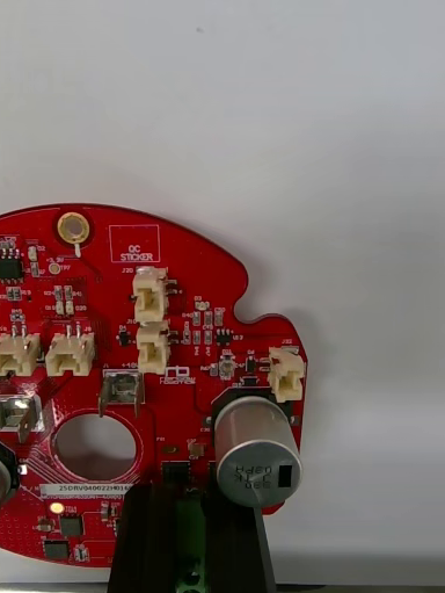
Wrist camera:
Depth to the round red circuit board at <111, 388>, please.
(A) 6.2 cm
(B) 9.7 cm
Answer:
B
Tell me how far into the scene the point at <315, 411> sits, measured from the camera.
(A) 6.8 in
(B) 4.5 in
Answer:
B
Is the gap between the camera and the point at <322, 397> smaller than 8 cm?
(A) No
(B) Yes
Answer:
A
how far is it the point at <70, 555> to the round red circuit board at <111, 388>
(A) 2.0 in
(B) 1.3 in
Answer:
A
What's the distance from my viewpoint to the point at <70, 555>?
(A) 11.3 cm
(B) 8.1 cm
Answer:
A
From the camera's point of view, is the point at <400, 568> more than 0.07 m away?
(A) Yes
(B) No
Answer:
A
